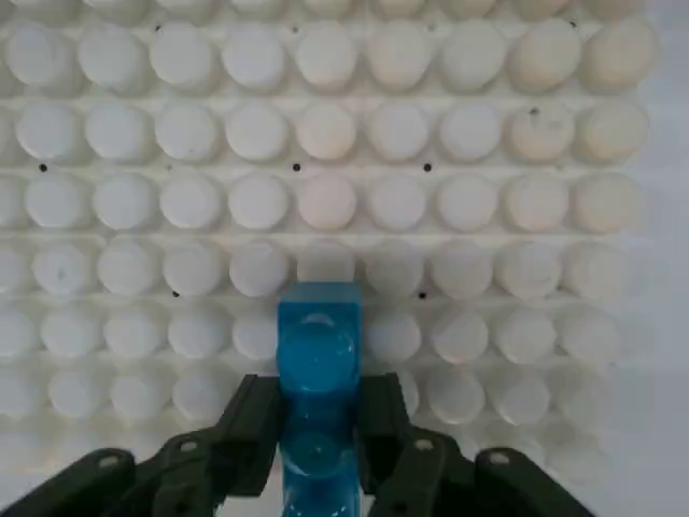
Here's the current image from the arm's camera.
**Question:** How far is the point at [176, 294] from me, looking through this camera? Roughly is fine. Use a full sentence.
**Answer:** Seen from the camera, the point at [176, 294] lies at a depth of 206 millimetres.

**Question:** Guess how far the point at [366, 385] is from the lens. Roughly is fine. Use a full sentence.
**Answer:** The range from the camera to the point at [366, 385] is 139 millimetres.

**Question:** Camera-to-point at [502, 257] range? Roughly is fine. Tell me briefly.
**Answer:** The depth of the point at [502, 257] is 193 millimetres.

